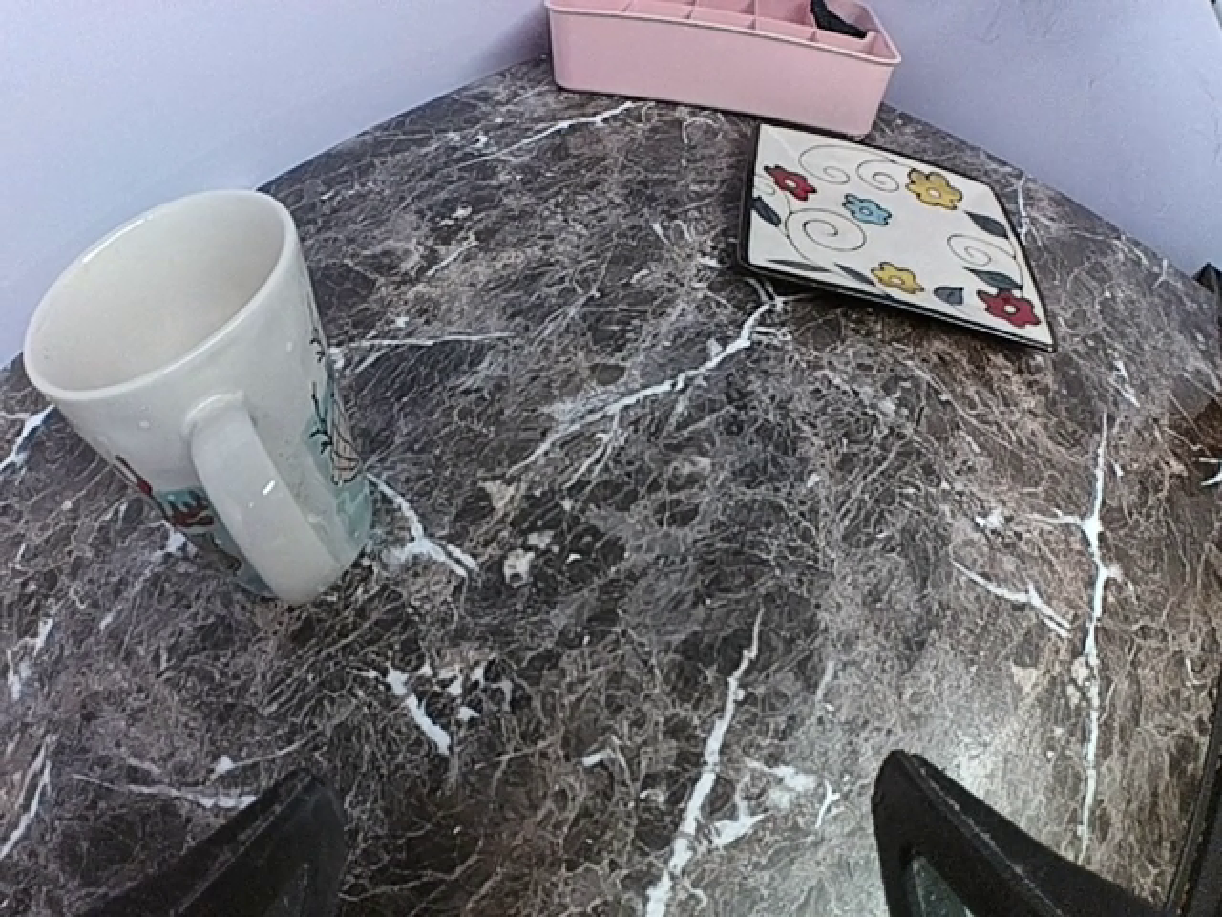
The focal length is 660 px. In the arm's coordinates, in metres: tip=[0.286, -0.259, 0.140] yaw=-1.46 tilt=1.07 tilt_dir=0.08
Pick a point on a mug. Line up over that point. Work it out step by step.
Mug: at (146, 306)
Going straight down, the gripper lands at: (591, 852)
Gap right in the picture ≈ -0.159 m
Gap up in the picture ≈ 0.146 m
Picture right, in the arm's axes = (cos(yaw), sin(yaw)) = (cos(-1.46), sin(-1.46)) = (0.111, -0.994)
Picture up, in the arm's axes = (-sin(yaw), cos(yaw)) = (0.994, 0.111)
Move = gap right * picture right + gap up * picture up = -0.159 * (0.111, -0.994) + 0.146 * (0.994, 0.111) = (0.127, 0.174) m
New position = tip + move = (0.286, -0.259) + (0.127, 0.174) = (0.413, -0.085) m
Distance to move = sqrt(0.127^2 + 0.174^2) = 0.215 m
Lined up before moving (within 0.02 m)? 0.215 >= 0.02, so no
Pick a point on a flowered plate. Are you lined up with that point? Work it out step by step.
Flowered plate: at (850, 218)
Going straight down, the gripper lands at: (591, 852)
Gap right in the picture ≈ 0.179 m
Gap up in the picture ≈ 0.360 m
Picture right, in the arm's axes = (cos(yaw), sin(yaw)) = (cos(-1.46), sin(-1.46)) = (0.111, -0.994)
Picture up, in the arm's axes = (-sin(yaw), cos(yaw)) = (0.994, 0.111)
Move = gap right * picture right + gap up * picture up = 0.179 * (0.111, -0.994) + 0.360 * (0.994, 0.111) = (0.378, -0.138) m
New position = tip + move = (0.286, -0.259) + (0.378, -0.138) = (0.664, -0.397) m
Distance to move = sqrt(0.378^2 + (-0.138)^2) = 0.402 m
Lined up (within 0.02 m)? 0.402 >= 0.02, so no
